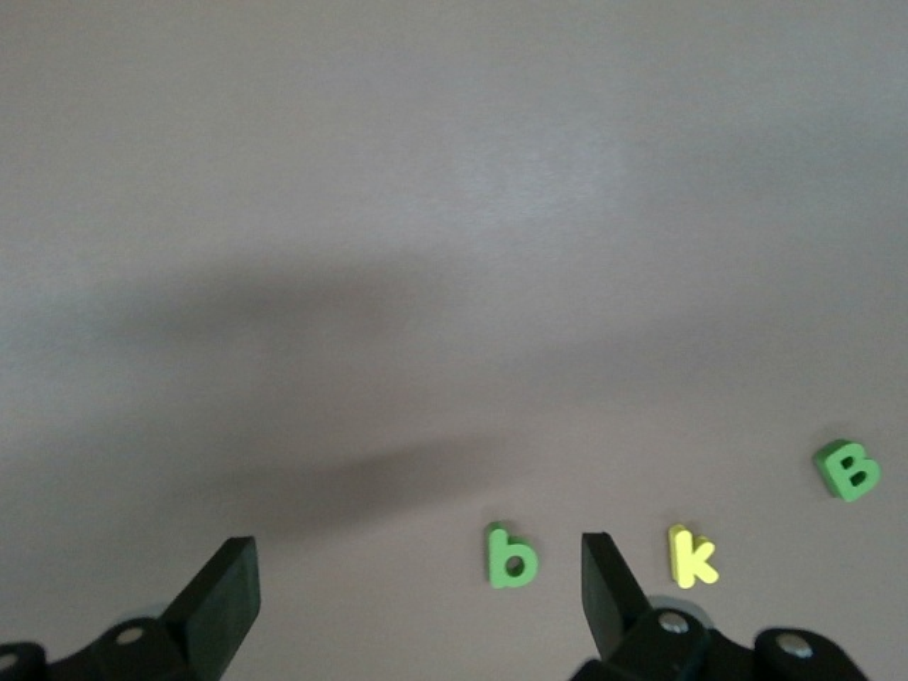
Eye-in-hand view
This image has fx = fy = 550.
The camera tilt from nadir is 11°.
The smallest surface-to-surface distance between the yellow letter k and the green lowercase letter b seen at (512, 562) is 7 cm.
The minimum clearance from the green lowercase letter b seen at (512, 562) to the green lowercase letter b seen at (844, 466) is 16 cm.
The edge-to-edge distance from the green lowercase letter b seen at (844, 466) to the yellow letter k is 7 cm.
